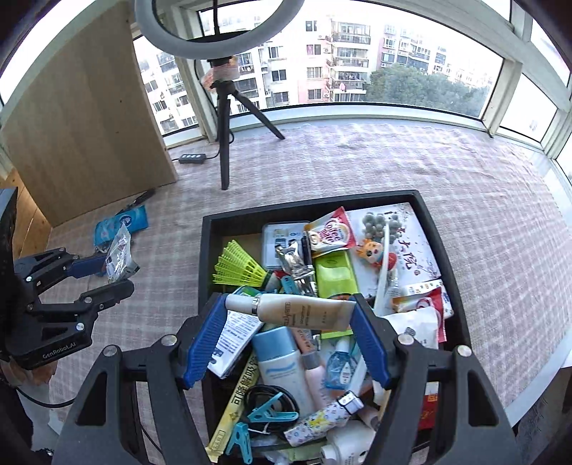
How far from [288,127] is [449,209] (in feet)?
1.243

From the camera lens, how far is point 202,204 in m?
0.362

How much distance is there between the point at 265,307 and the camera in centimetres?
10.6

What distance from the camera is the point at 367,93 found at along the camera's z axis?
434 millimetres

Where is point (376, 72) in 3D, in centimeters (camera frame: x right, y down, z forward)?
(21.4, -39.6, 38.2)

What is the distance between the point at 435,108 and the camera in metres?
0.451

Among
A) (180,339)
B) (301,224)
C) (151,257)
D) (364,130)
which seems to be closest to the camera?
(180,339)

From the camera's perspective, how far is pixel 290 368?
185 millimetres

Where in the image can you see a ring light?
[222,32]

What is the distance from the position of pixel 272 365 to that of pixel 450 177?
0.469 meters

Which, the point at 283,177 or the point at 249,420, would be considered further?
the point at 283,177

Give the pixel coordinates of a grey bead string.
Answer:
[375,222]

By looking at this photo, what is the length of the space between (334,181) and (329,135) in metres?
0.141

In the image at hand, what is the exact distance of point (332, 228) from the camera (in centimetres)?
26.5

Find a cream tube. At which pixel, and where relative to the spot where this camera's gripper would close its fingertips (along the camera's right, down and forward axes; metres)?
[296, 311], offset (0.004, 0.000, -0.023)

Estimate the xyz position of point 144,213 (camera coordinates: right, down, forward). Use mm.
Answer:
(-280, -48, 366)

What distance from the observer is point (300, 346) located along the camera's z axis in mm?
204

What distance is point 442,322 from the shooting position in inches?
6.95

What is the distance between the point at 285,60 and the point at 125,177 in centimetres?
42.4
